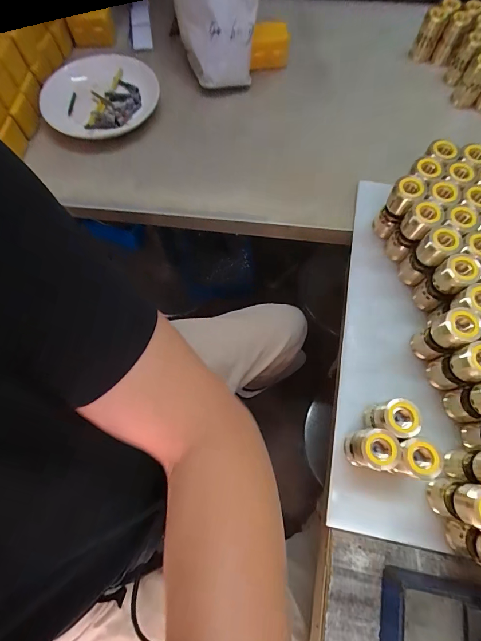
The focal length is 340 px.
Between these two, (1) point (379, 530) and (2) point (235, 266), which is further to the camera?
(2) point (235, 266)

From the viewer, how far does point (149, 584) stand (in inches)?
18.10

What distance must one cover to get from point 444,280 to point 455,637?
365 mm

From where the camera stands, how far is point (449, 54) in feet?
2.11

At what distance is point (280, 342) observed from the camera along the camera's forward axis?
611mm

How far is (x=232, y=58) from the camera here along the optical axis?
54.9cm

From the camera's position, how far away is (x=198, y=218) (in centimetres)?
53.6

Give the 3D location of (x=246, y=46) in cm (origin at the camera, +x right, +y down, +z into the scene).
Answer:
(1.0, -43.4, 53.2)

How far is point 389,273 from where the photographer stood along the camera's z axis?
0.50m

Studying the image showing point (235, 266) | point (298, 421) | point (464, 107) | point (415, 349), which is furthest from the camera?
point (235, 266)

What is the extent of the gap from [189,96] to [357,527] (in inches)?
29.66

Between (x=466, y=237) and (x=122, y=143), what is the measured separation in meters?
0.53

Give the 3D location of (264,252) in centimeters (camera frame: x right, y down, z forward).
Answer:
(8.9, -25.0, 123.0)

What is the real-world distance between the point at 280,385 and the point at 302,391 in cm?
8.5

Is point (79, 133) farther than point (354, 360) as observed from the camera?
Yes

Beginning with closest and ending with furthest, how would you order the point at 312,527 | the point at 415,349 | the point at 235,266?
the point at 415,349, the point at 312,527, the point at 235,266

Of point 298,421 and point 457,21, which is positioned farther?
point 298,421

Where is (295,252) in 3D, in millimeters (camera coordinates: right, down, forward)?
(193, -241, 1186)

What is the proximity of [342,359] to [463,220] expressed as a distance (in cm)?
23.3

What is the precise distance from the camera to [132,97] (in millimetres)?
587

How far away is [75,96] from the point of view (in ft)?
1.95

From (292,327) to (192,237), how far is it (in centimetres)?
80.8

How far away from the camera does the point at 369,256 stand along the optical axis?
20.15 inches
